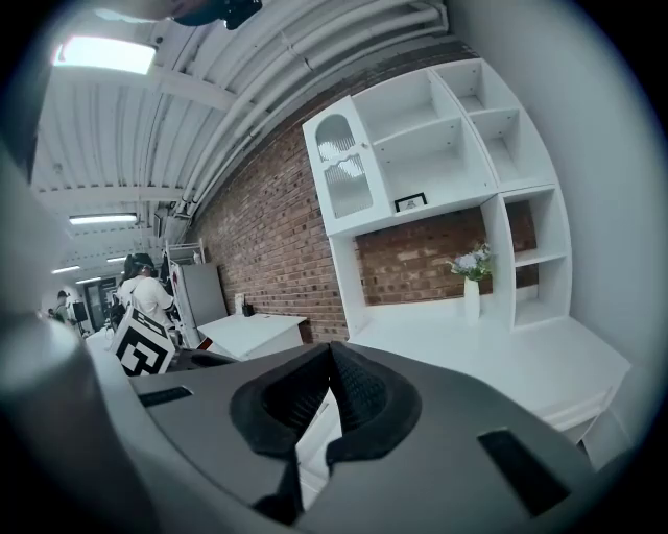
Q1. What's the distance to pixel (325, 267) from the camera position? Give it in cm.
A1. Maybe 110.9 cm.

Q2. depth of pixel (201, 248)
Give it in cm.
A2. It's roughly 223.6 cm from the lens.

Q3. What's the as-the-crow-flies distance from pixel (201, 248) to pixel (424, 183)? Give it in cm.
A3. Looks like 307.4 cm.

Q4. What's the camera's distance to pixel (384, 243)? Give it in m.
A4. It's 0.870 m away.

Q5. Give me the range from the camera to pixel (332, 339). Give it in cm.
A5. Close to 115.8 cm.

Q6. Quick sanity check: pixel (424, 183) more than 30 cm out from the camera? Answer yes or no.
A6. yes

